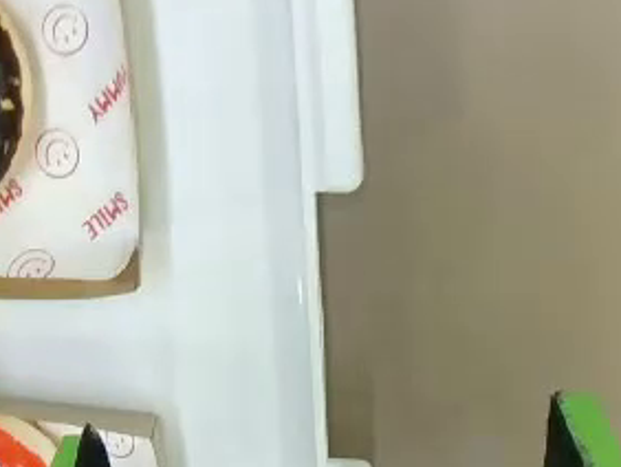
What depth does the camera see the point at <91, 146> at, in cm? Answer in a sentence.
The point at <91, 146> is at a depth of 27.2 cm.
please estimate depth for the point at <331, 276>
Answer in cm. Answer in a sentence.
From the viewpoint of this photo, the point at <331, 276> is 28.3 cm away.
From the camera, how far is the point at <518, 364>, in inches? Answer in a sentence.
The range from the camera to the point at <518, 364> is 11.2 in.
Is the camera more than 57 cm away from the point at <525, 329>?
nope
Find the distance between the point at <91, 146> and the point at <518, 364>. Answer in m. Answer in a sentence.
The distance of the point at <91, 146> from the point at <518, 364> is about 0.173 m.
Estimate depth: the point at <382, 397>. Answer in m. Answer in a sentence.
The camera is separated from the point at <382, 397> by 0.293 m.
